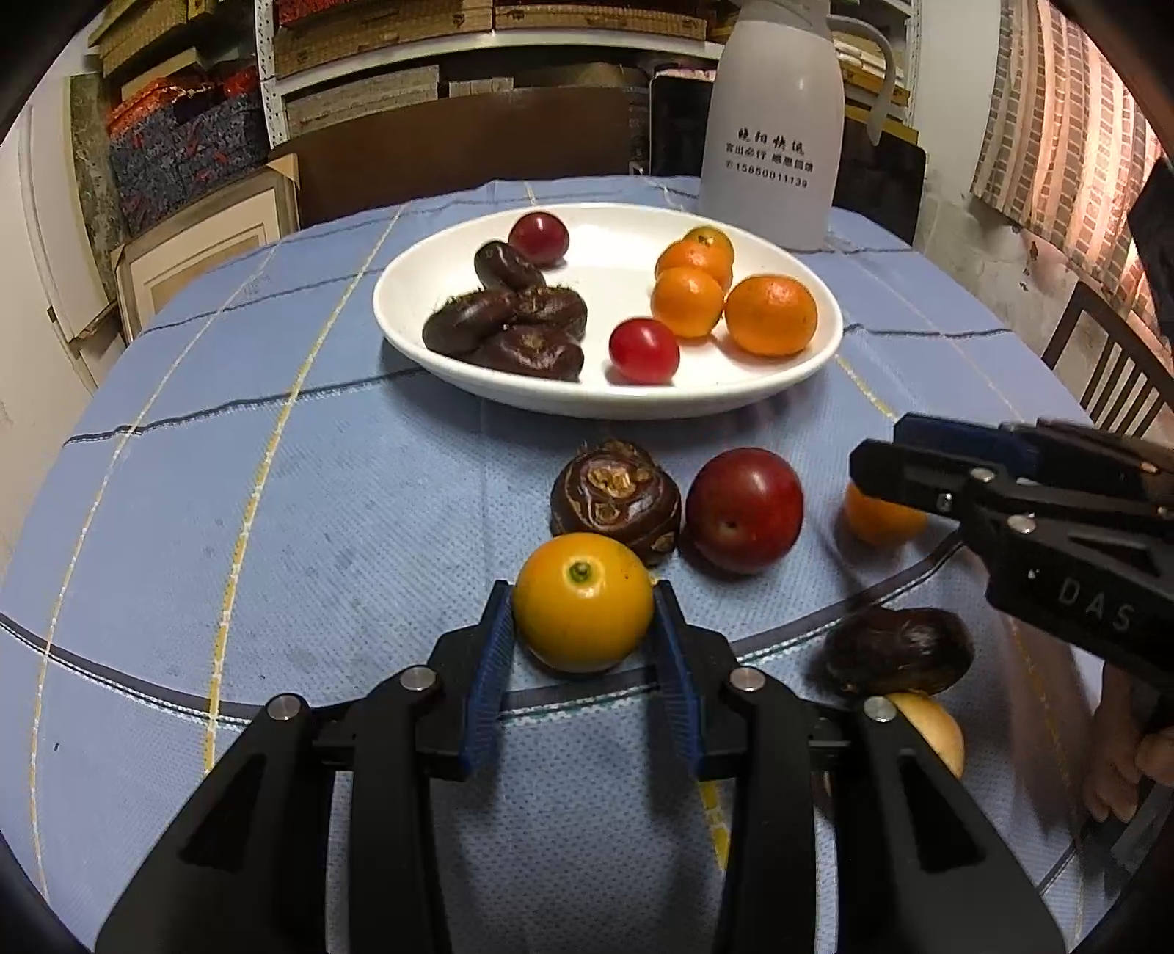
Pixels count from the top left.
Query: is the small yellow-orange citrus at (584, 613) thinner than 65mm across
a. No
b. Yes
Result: b.
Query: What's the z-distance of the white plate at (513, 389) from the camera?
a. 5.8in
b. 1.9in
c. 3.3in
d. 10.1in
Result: a.
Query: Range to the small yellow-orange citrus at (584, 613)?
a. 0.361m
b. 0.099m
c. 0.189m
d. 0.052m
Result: b.
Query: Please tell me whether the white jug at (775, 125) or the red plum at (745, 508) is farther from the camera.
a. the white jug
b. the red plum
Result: a.
